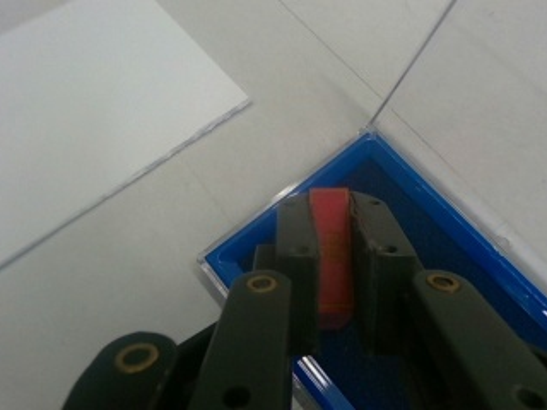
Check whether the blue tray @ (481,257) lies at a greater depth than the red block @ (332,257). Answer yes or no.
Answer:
Yes.
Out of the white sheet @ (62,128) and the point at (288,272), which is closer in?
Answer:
The point at (288,272).
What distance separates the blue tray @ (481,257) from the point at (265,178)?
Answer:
88mm.
